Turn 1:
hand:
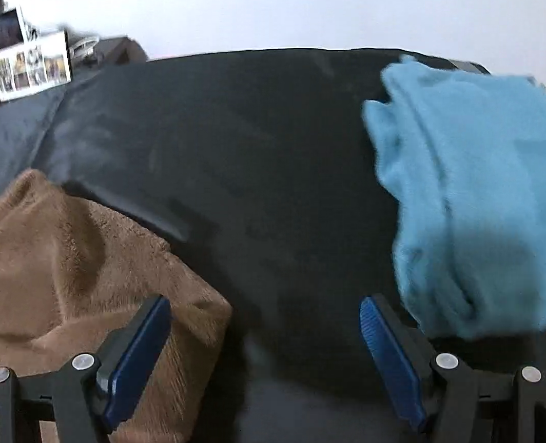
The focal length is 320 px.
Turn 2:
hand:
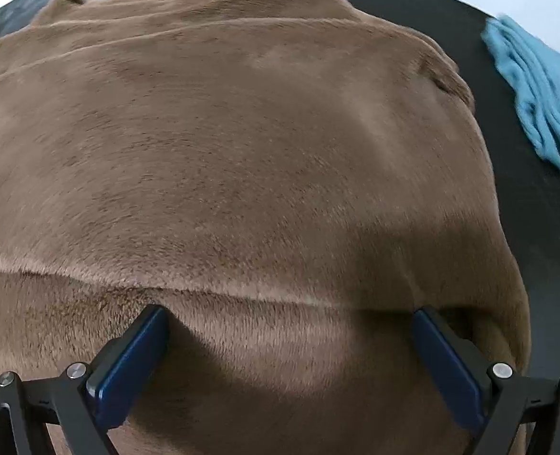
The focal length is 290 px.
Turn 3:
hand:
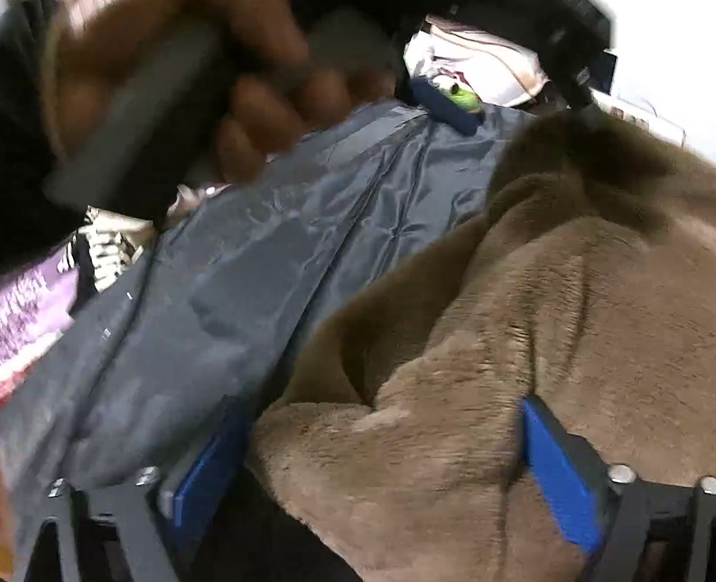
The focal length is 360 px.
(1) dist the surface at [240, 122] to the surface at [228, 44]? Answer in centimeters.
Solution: 2.5cm.
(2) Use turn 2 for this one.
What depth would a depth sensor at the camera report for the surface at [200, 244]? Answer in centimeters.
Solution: 10.1cm.
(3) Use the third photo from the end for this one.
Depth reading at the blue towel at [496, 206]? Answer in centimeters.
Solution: 16.9cm.
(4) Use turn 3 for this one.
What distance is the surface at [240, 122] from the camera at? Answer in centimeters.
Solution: 9.4cm.
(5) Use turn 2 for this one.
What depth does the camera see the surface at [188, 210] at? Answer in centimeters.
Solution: 10.3cm.
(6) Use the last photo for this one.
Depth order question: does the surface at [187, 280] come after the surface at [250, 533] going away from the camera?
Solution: Yes.
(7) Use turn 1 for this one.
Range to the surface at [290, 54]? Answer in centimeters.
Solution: 34.1cm.
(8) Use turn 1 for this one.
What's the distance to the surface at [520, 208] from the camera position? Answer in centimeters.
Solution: 16.3cm.
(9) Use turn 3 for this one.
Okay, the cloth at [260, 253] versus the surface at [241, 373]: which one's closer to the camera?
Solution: The surface at [241, 373].
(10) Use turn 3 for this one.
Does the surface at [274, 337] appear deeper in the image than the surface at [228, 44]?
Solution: Yes.
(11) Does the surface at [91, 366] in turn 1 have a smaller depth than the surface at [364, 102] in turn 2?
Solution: Yes.
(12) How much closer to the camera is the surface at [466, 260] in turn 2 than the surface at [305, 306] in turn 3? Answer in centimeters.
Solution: 12.3cm.
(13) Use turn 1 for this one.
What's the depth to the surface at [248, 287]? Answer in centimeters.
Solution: 19.2cm.
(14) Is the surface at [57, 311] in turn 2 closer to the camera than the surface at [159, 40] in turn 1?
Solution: Yes.
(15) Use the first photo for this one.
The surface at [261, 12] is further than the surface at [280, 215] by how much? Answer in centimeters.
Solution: 45.9cm.
